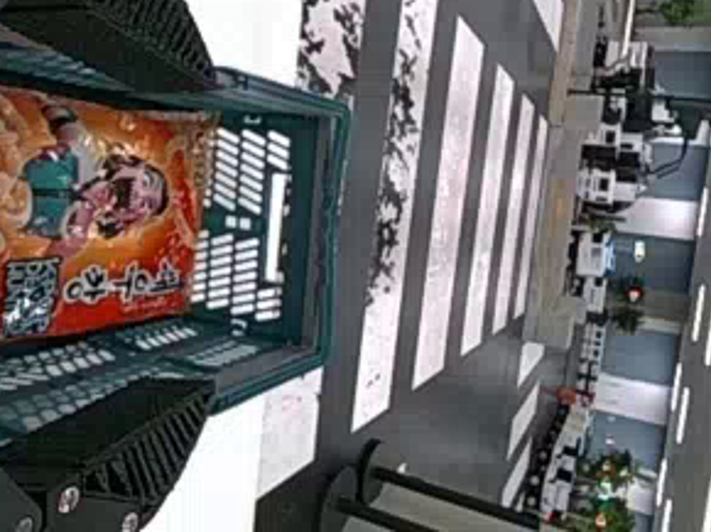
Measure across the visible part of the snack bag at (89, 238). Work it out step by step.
Physical span ≈ 15.2 cm
Edges: (89, 104), (89, 329)
Span in pixels = 329 - 104 = 225 px
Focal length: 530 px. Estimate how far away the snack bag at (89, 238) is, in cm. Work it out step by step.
Depth = focal length × physical span / span in pixels = 530 × 15.2 / 225 = 35.8 cm
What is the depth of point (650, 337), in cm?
1325.8
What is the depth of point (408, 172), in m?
2.74
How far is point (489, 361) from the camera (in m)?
5.01
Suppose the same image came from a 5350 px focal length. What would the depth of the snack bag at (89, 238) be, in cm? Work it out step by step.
Depth = focal length × physical span / span in pixels = 5350 × 15.2 / 225 = 361.4 cm
